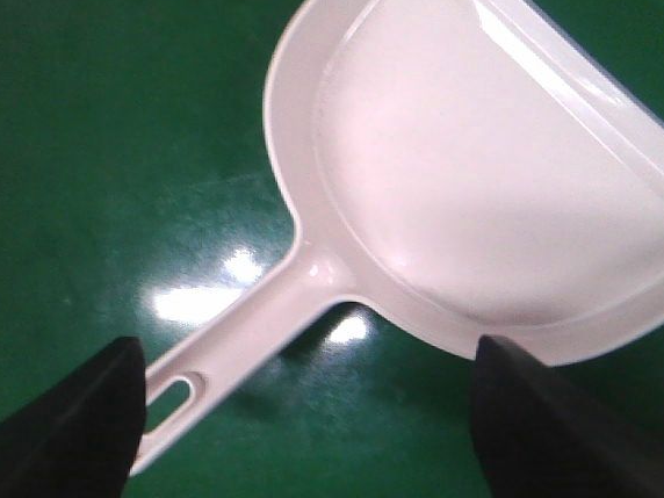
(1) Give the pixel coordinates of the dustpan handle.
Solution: (247, 326)
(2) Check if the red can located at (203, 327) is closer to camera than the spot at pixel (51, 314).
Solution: Not in the image.
